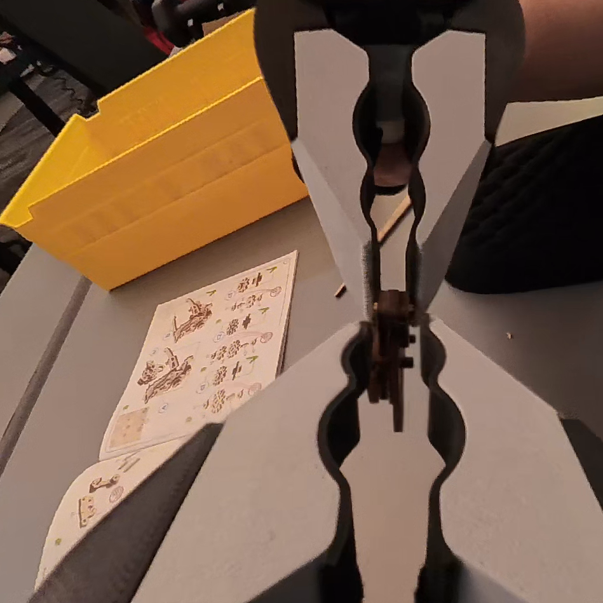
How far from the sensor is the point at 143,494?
84 mm

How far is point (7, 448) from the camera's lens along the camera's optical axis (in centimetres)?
45.4

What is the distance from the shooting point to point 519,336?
251mm

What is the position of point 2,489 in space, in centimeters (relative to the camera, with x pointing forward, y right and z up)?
(41.5, -21.4, -14.5)

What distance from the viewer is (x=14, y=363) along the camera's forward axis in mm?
559

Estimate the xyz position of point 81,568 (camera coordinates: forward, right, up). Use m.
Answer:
(0.072, -0.029, -0.037)

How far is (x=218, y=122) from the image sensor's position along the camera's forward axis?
1.396ft

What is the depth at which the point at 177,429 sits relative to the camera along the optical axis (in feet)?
1.137

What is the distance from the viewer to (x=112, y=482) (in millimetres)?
324

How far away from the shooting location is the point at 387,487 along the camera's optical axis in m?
0.233

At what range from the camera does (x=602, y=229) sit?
0.799 feet
